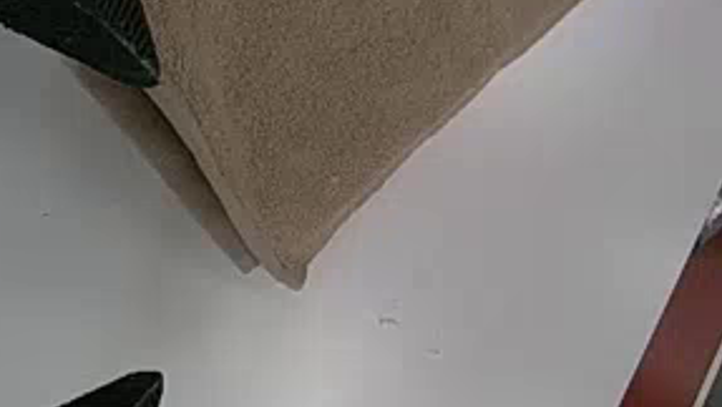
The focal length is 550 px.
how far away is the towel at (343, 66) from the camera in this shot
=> Roughly 29.5 centimeters.
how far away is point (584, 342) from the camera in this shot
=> Roughly 47.1 centimeters.
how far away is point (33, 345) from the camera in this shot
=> Roughly 24.1 centimeters.
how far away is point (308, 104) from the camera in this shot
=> Roughly 28.8 centimeters.
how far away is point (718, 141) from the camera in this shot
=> Roughly 53.7 centimeters.
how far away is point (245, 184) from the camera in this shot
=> Roughly 27.5 centimeters.
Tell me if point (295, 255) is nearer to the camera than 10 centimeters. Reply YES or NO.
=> NO.
